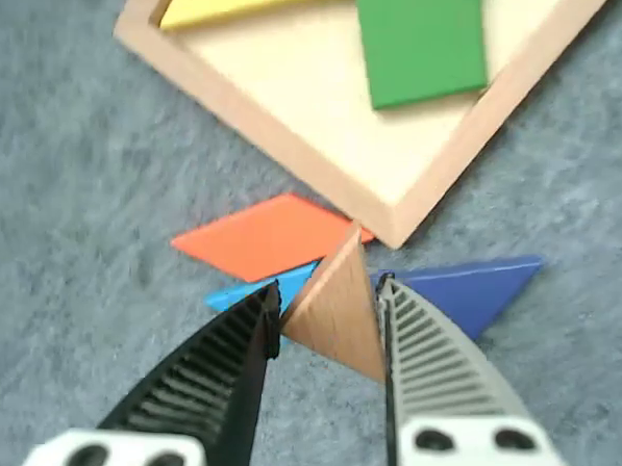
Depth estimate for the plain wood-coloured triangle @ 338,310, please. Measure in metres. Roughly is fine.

0.12 m

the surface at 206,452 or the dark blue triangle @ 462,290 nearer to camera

The surface at 206,452

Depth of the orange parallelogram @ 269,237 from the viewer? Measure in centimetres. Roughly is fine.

17 cm

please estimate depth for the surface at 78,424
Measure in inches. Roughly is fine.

9 in

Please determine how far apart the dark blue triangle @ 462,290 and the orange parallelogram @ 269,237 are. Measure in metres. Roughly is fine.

0.07 m

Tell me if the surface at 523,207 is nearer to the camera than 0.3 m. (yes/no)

Yes

